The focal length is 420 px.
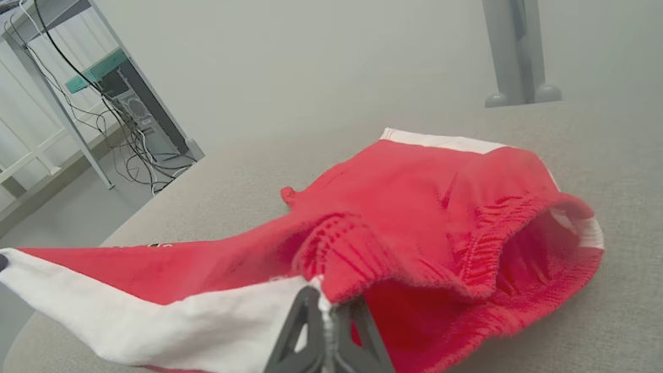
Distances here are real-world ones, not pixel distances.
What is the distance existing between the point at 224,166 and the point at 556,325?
494mm

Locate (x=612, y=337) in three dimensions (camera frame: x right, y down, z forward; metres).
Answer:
(0.133, 0.071, 0.190)

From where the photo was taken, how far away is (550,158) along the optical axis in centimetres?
31.7

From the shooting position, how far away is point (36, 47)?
144.1cm

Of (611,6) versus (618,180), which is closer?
(618,180)

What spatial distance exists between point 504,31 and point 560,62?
0.087 m

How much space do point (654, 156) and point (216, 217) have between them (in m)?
0.398

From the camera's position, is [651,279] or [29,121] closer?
[651,279]

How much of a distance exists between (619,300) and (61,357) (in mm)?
449

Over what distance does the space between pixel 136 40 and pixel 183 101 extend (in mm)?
167

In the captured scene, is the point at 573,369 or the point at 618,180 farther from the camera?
the point at 618,180

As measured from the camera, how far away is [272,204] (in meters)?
0.433

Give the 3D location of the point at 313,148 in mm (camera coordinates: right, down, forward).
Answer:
(-22, -46, 516)

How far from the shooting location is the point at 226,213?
470 mm

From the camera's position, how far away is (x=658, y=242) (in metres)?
0.222

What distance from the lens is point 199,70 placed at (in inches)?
36.78

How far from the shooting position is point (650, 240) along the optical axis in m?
0.225

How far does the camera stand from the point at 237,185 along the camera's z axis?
0.523 m

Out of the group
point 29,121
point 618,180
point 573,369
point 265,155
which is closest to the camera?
point 573,369

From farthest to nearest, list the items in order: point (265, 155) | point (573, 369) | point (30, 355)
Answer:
point (265, 155) > point (30, 355) > point (573, 369)

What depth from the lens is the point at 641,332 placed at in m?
0.187

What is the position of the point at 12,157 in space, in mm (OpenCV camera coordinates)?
(-1537, -143, 1952)

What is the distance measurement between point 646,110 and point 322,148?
1.026 ft
